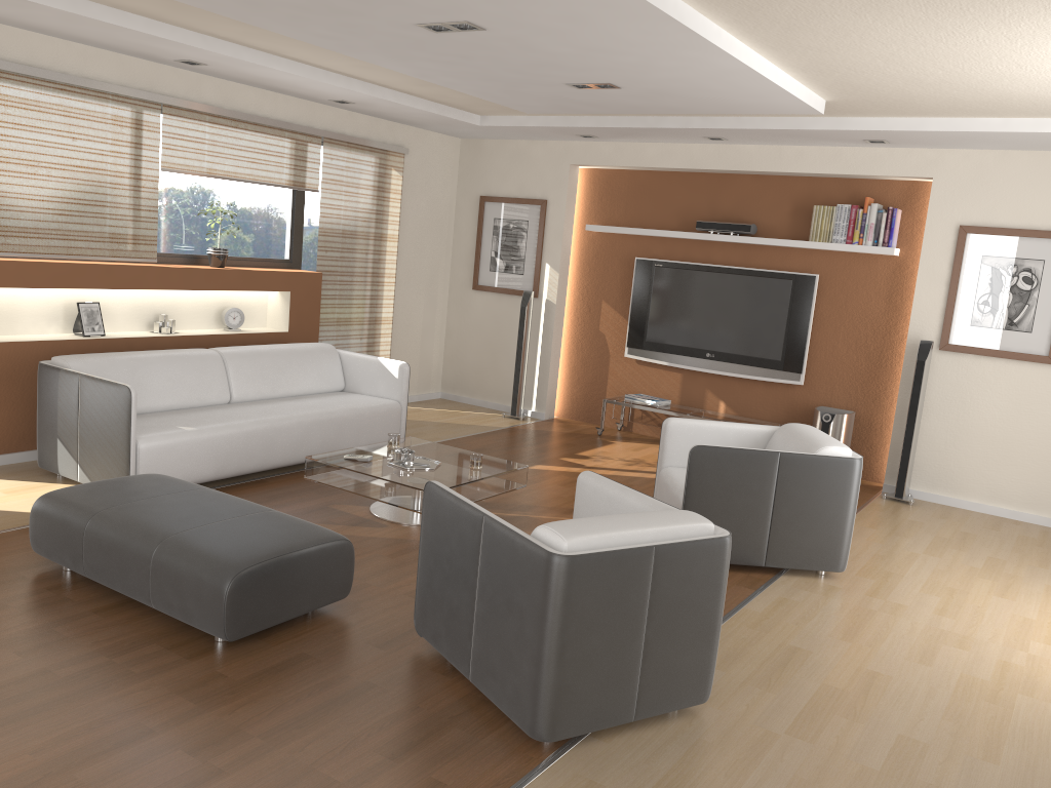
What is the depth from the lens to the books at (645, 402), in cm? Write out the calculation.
Edge pixels: (624, 399), (671, 404)
Physical span across the line of sight ≈ 40.0 cm
Span in the image = √((671 − 624)² + (404 − 399)²) = 47 px
Focal length ≈ 910 px
Depth = focal length × physical span ÷ span in the image = 910 × 40.0 ÷ 47 = 774.5 cm
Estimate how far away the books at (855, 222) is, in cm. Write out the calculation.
Edge pixels: (857, 206), (851, 243)
Physical span across the line of sight ≈ 29.0 cm
Span in the image = √((857 − 851)² + (243 − 206)²) = 37 px
Depth = focal length × physical span ÷ span in the image = 910 × 29.0 ÷ 37 = 713.2 cm
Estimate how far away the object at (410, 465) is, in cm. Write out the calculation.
Edge pixels: (386, 461), (441, 463)
Physical span across the line of sight ≈ 30.6 cm
Span in the image = √((441 − 386)² + (463 − 461)²) = 55 px
Depth = focal length × physical span ÷ span in the image = 910 × 30.6 ÷ 55 = 506.3 cm
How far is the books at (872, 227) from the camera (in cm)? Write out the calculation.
Edge pixels: (877, 203), (867, 245)
Physical span across the line of sight ≈ 32.8 cm
Span in the image = √((877 − 867)² + (245 − 203)²) = 43 px
Depth = focal length × physical span ÷ span in the image = 910 × 32.8 ÷ 43 = 694.1 cm
